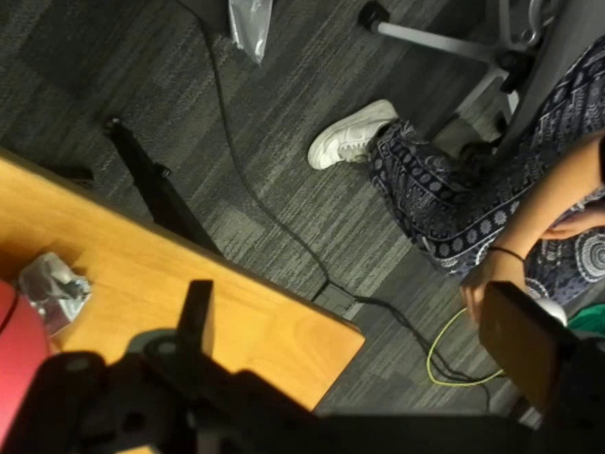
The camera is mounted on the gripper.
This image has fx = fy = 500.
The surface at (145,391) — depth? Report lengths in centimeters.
Roughly 10.7 cm from the viewpoint.
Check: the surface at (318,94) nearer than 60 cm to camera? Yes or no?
no
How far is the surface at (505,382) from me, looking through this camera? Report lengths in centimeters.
It's roughly 235.6 cm from the lens.
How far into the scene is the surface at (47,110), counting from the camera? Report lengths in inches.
43.5 in.
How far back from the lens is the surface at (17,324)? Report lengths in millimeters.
Looks like 253 mm.
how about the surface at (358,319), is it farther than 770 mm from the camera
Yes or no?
yes
